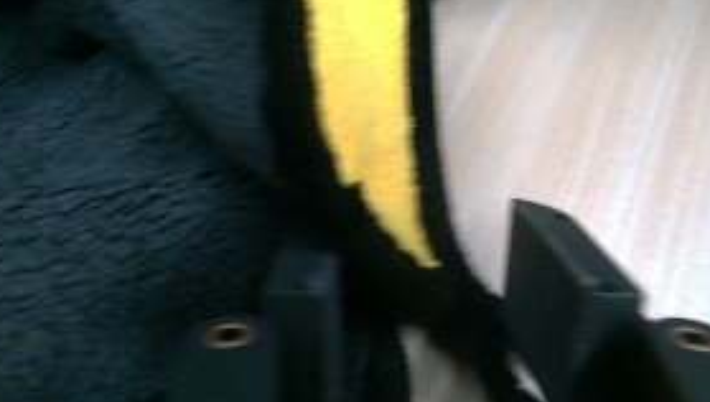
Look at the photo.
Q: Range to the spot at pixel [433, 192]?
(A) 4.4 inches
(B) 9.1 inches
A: A
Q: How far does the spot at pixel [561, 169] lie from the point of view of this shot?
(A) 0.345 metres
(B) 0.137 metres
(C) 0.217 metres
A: B
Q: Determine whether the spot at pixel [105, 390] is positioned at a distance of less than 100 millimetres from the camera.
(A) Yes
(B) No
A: A
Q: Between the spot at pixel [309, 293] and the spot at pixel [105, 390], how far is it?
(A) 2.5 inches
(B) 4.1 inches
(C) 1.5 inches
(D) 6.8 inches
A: C
